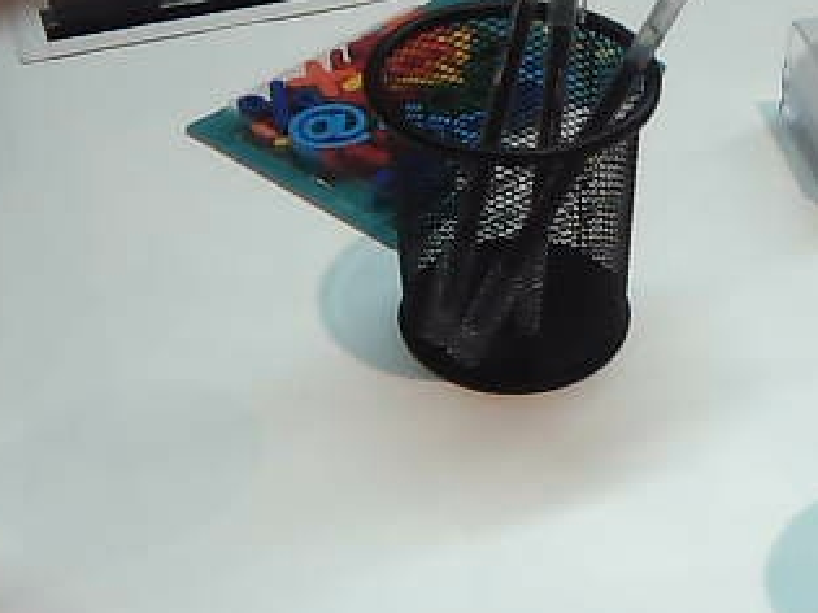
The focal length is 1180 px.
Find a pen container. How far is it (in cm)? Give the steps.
Location: (510, 219)
Edge pixels: (476, 387), (520, 18)
Size in the image = √((520 − 476)² + (387 − 18)²) = 372 px
Actual size ≈ 12.1 cm
Depth = focal length × actual size ÷ size in the image = 1180 × 12.1 ÷ 372 = 38.4 cm
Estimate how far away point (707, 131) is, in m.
0.516
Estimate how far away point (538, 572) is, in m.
0.347
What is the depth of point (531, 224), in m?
0.351
